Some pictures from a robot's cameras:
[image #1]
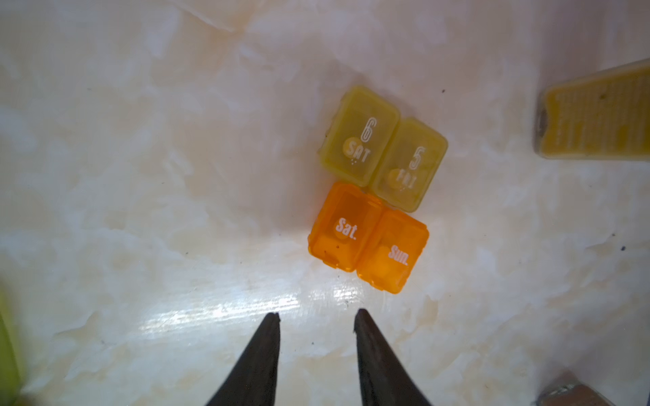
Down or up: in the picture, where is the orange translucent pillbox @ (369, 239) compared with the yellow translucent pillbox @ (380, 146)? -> down
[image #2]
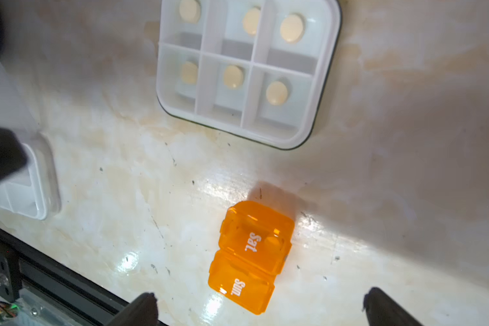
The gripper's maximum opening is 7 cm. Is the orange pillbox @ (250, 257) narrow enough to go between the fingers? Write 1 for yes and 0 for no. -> 1
